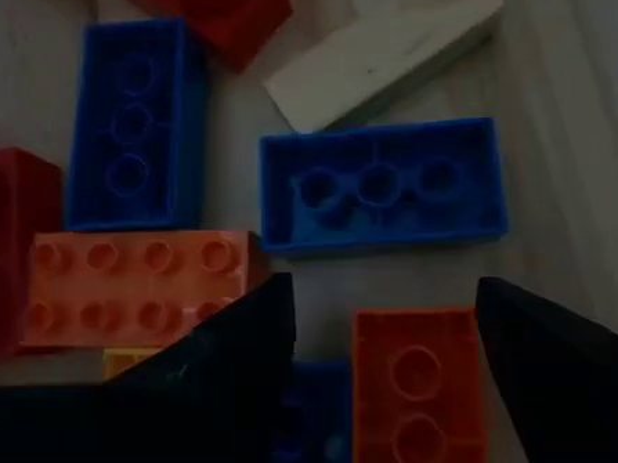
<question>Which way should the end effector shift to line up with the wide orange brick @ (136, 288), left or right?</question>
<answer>Confirmed: left.</answer>
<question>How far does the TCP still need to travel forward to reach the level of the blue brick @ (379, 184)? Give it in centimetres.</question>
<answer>Estimated 2.3 centimetres.</answer>
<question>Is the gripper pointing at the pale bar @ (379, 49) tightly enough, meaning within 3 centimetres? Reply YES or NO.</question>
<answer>NO.</answer>
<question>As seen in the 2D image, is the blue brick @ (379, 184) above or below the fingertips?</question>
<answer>In the 2D image, the blue brick @ (379, 184) is above the fingertips.</answer>
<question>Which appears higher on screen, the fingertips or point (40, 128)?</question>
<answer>In the photo, point (40, 128) appears higher than the fingertips.</answer>
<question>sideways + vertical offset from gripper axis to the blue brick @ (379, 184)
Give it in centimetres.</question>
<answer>Move 0.2 centimetres to the left and 2.0 centimetres up.</answer>
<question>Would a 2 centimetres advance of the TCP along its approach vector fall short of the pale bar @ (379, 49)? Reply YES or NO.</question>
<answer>YES.</answer>
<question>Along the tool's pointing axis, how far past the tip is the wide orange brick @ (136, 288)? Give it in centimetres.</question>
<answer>That'd be 1.0 centimetres.</answer>
